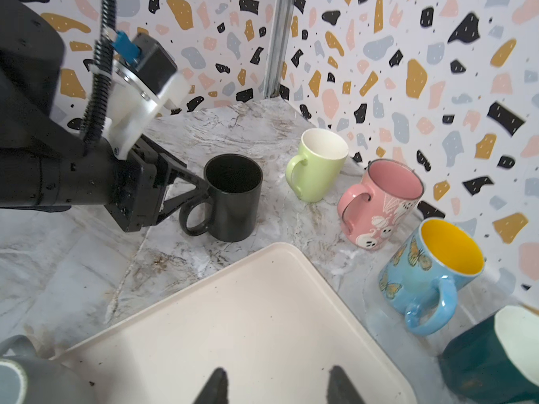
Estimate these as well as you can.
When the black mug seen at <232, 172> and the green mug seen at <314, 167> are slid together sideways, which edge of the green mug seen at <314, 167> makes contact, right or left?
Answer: Left
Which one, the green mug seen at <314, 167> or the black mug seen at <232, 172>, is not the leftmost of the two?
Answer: The green mug
